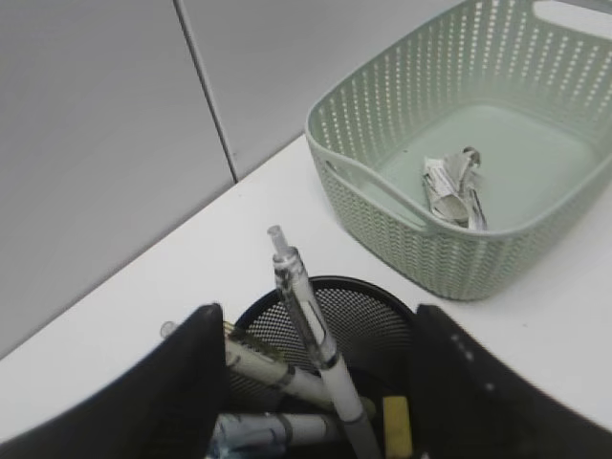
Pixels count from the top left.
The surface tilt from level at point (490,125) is 1 degree.
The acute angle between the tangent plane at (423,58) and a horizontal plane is 86 degrees.
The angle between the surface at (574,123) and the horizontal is 75 degrees.
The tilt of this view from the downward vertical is 40 degrees.
